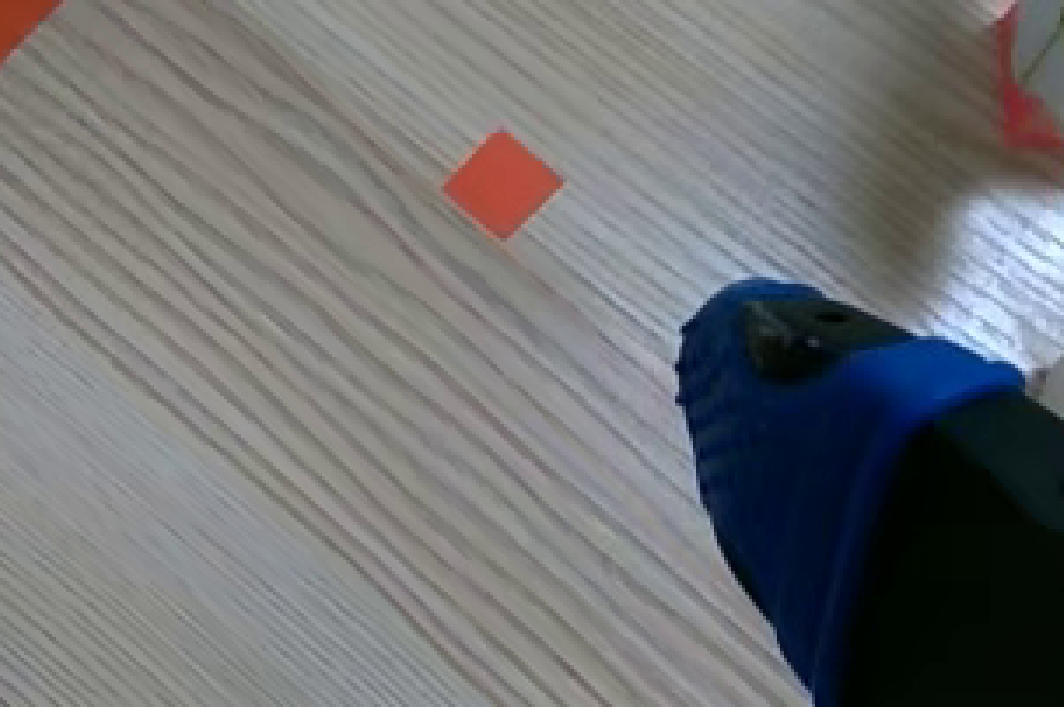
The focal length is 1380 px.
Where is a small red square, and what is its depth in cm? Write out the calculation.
Pixel: (502, 180)
Opposite edges: (473, 218), (531, 153)
Apparent size = √((531 − 473)² + (218 − 153)²) = 87 px
Physical size ≈ 2.1 cm
Depth = focal length × physical size / apparent size = 1380 × 2.1 / 87 = 33.3 cm
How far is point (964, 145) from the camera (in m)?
0.320
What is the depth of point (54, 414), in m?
0.299
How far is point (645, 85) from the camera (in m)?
0.322
